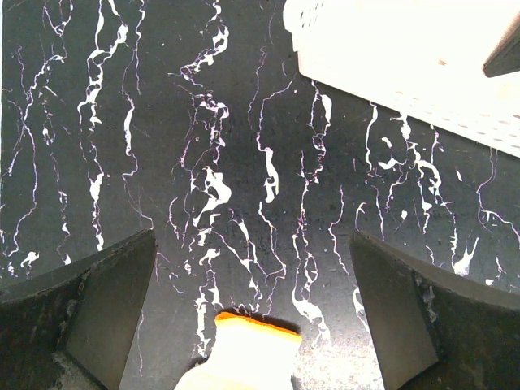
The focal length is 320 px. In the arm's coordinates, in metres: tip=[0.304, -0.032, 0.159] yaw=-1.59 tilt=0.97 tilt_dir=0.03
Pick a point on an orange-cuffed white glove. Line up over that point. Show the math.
Orange-cuffed white glove: at (244, 357)
Going straight down, the gripper lands at: (267, 233)
Error right in the image ≈ -0.020 m
Error up in the image ≈ -0.110 m
Image right, in the arm's axes = (cos(yaw), sin(yaw)) = (cos(-1.59), sin(-1.59)) = (-0.019, -1.000)
Image up, in the arm's axes = (-sin(yaw), cos(yaw)) = (1.000, -0.019)
Move = error right × image right + error up × image up = -0.020 × (-0.019, -1.000) + (-0.110) × (1.000, -0.019) = (-0.110, 0.022) m
Target = tip + move = (0.304, -0.032) + (-0.110, 0.022) = (0.194, -0.010) m
Distance to move = √((-0.110)² + 0.022²) = 0.112 m
Lined up already (within 0.02 m)? 0.112 ≥ 0.02, so no
